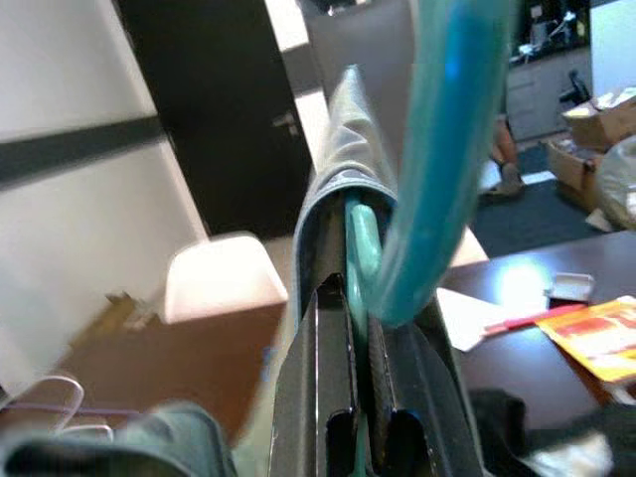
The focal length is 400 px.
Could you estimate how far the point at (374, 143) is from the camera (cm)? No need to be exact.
Roughly 15 cm.
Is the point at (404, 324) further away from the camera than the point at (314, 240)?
No
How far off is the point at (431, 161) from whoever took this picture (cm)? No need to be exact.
Looks like 6 cm.
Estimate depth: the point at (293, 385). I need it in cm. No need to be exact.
7 cm from the camera.
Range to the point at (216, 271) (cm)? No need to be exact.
Depth: 95 cm.
